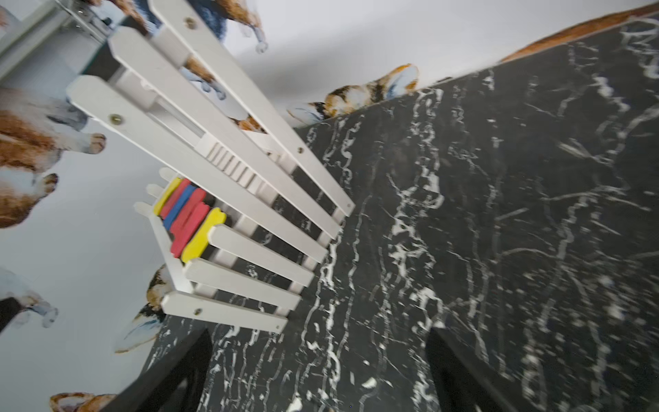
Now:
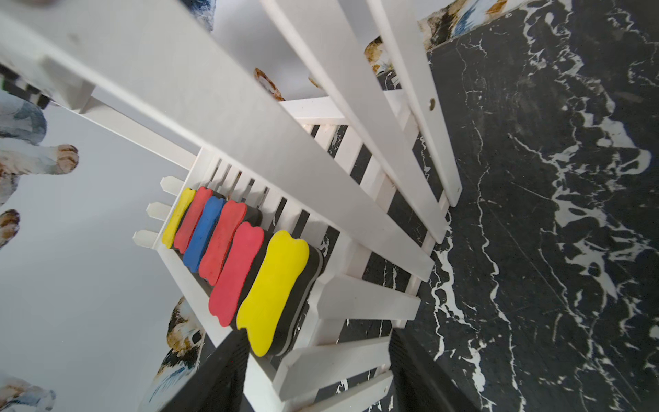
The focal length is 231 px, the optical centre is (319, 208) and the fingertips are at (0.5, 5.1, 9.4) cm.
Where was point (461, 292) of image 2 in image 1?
[336, 270]
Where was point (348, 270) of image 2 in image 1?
[239, 228]
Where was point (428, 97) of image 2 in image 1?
[296, 147]
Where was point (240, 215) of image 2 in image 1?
[200, 197]
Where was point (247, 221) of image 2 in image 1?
[203, 201]
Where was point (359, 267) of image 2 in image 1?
[247, 229]
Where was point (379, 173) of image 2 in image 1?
[262, 183]
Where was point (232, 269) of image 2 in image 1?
[187, 228]
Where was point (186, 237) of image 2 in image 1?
[168, 209]
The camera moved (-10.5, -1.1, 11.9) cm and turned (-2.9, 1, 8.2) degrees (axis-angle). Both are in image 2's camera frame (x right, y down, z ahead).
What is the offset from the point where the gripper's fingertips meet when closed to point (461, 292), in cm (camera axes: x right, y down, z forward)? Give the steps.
In image 1: (336, 270)
Lens distortion: small
With the camera's turn undone = (336, 270) rotated by (2.9, -1, -8.2) degrees = (340, 255)
Shift in x = 340 - 461 = -121 px
Pixels from centre = 340 - 319 = 21 px
Depth = (focal length × move right - pixels from centre × move ahead) / shift = (231 × (-10.5) - 21 × 11.9) / (-121) = (-2425.5 - 249.9) / (-121) = -2675.4 / (-121) = 22.1 cm
Right of the camera ≈ 13.7 cm
Down from the camera ≈ 7.4 cm
Offset = (right, down, depth) - fingertips = (13.7, 7.4, 22.1) - (0.5, 5.1, 9.4) = (13.2, 2.3, 12.7) cm
Between the fingers? no
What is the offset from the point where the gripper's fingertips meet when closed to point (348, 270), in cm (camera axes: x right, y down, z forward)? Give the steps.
In image 1: (239, 228)
Lens distortion: small
With the camera's turn undone = (239, 228) rotated by (2.9, -1, -8.2) degrees = (238, 228)
Shift in x = 238 - 348 = -110 px
Pixels from centre = 238 - 319 = -81 px
Depth = (focal length × move right - pixels from centre × move ahead) / shift = (231 × (-10.5) - (-81) × 11.9) / (-110) = (-2425.5 - (-963.9)) / (-110) = -1461.6 / (-110) = 13.3 cm
Right of the camera ≈ 1.7 cm
Down from the camera ≈ 3.3 cm
Offset = (right, down, depth) - fingertips = (1.7, 3.3, 13.3) - (0.5, 5.1, 9.4) = (1.2, -1.8, 3.9) cm
Between the fingers? no
